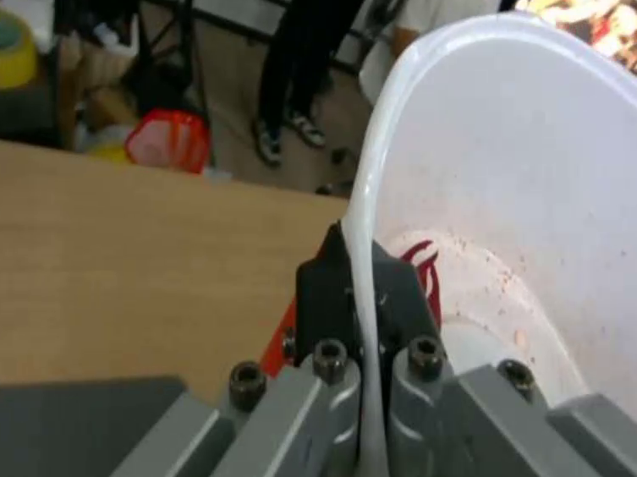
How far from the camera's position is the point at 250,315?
0.53m

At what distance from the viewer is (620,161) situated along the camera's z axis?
214mm

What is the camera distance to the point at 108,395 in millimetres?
394

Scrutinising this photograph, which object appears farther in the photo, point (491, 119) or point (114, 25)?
point (114, 25)

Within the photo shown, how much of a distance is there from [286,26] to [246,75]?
64.0 cm

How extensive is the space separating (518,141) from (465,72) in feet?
0.16

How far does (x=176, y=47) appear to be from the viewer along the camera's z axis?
2.09 metres

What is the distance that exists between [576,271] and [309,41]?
6.021 ft

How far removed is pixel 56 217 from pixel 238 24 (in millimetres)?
2447

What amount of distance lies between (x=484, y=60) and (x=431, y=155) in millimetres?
41

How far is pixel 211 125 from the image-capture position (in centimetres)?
206.3

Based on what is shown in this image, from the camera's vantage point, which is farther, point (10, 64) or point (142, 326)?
point (10, 64)

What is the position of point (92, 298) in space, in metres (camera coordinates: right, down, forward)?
(-0.248, 0.049, 0.444)

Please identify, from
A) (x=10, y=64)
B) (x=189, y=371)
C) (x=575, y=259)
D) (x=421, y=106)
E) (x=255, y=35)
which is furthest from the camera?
(x=255, y=35)

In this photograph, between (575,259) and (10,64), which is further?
(10,64)

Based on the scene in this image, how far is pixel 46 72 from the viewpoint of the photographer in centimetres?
81.7

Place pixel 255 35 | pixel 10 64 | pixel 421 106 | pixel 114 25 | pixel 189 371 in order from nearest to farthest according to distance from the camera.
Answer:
pixel 421 106, pixel 189 371, pixel 10 64, pixel 114 25, pixel 255 35

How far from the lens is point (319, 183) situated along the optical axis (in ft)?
7.22

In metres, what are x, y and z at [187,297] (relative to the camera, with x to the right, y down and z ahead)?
(-0.160, 0.054, 0.499)

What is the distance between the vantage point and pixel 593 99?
209 mm

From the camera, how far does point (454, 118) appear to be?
0.21 meters

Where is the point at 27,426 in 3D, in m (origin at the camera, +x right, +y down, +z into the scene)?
(-0.256, 0.124, 0.350)

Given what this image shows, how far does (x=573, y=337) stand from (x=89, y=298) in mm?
449
